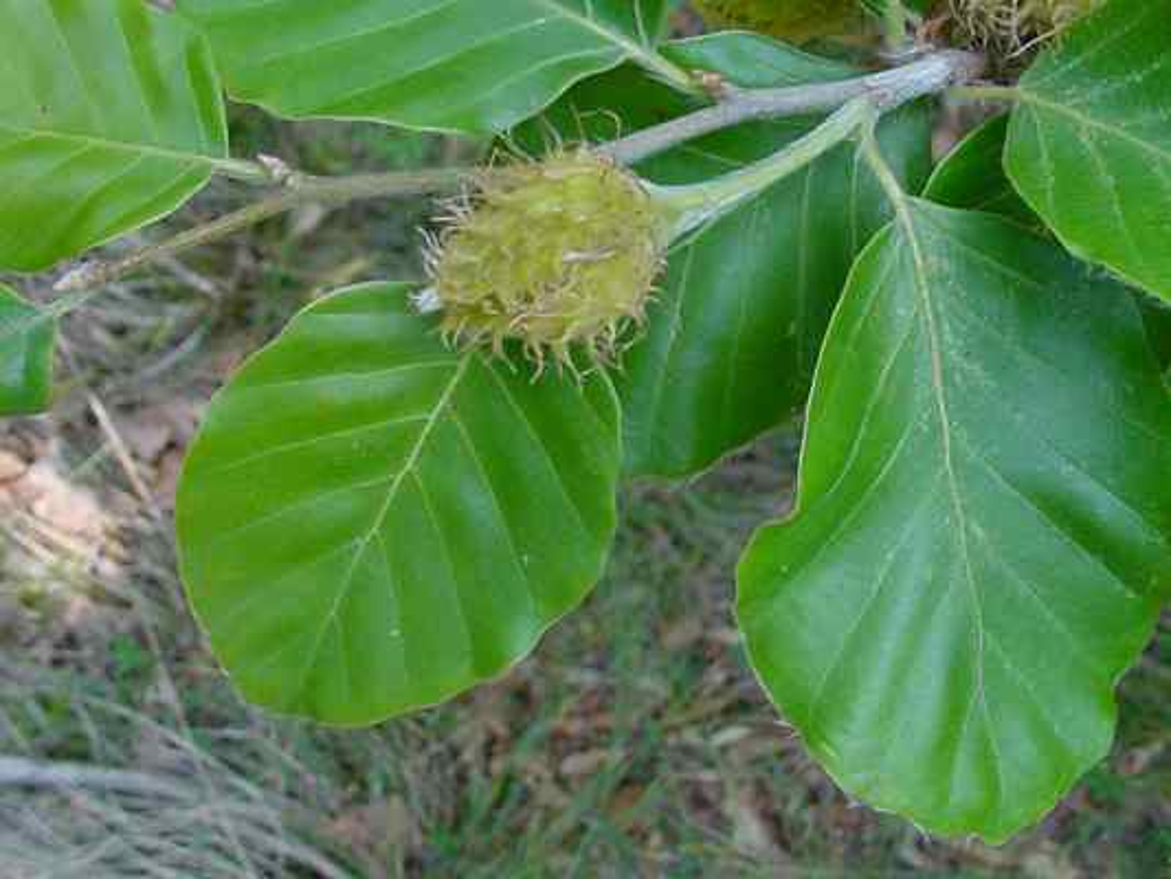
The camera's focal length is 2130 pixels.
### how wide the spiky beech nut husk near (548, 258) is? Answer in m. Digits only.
0.021

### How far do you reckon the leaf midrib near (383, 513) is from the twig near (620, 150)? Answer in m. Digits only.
0.048

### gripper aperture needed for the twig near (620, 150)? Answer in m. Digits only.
0.003

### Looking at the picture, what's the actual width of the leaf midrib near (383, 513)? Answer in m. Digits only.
0.001

